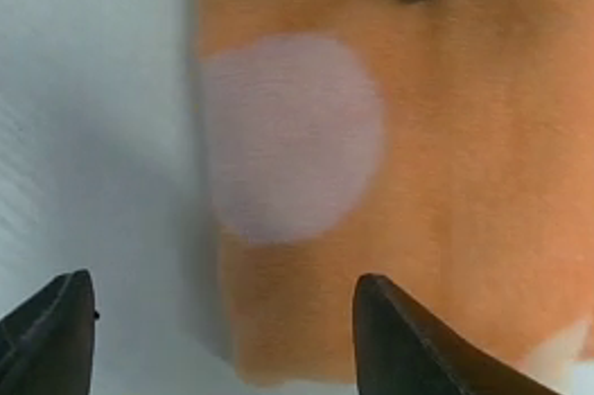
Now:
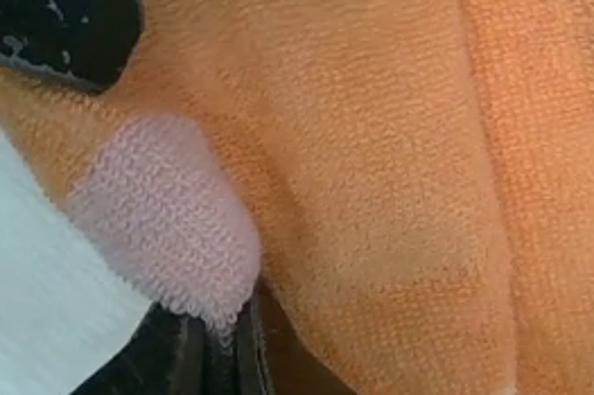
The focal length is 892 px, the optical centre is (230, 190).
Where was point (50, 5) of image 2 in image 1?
moved
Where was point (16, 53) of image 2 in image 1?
moved
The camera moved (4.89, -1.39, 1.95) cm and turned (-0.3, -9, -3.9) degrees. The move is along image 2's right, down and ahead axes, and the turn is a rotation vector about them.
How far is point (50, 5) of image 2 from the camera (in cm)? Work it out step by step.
In image 1: it moved, so can't triangulate
Estimated depth ≈ 10.8 cm
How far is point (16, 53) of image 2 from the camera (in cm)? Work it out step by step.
In image 1: it moved, so can't triangulate
Estimated depth ≈ 10.6 cm
